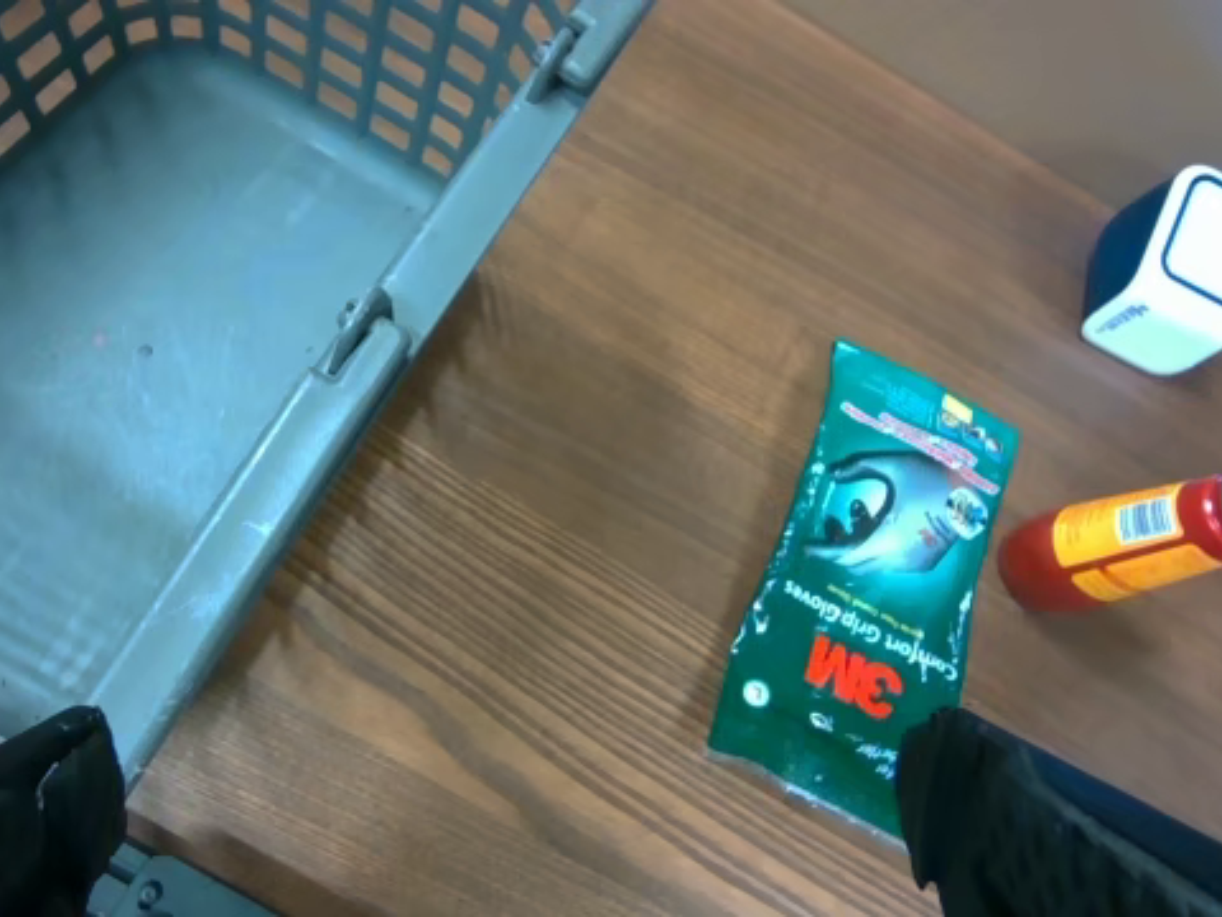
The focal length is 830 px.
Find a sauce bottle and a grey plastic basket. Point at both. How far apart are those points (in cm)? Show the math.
Sauce bottle: at (1126, 543), depth: about 45.2 cm
Grey plastic basket: at (64, 205), depth: about 44.8 cm
Difference in the image plane: about 61.3 cm
Depth difference = 45.2 - 44.8 = 0.4 cm
Total distance = sqrt(difference in the image plane^2 + depth difference^2) = sqrt(61.3^2 + 0.4^2) = 61.3 cm
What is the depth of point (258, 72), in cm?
49.3
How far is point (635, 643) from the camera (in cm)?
45.8
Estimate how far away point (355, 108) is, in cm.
48.4
